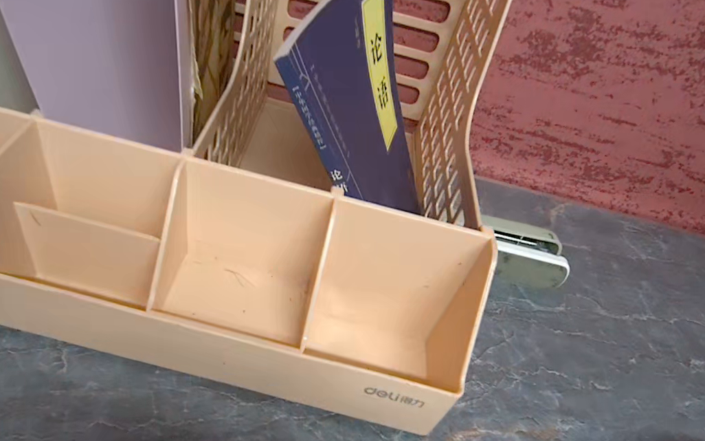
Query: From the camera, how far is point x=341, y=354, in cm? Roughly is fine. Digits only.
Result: 27
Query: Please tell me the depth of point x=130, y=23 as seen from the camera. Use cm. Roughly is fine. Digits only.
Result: 21
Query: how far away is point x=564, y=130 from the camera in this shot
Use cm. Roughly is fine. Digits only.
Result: 50
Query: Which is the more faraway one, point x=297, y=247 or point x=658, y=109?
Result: point x=658, y=109
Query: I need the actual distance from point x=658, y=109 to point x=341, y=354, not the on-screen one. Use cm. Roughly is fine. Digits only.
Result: 39
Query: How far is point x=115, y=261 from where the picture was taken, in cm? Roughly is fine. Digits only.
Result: 23
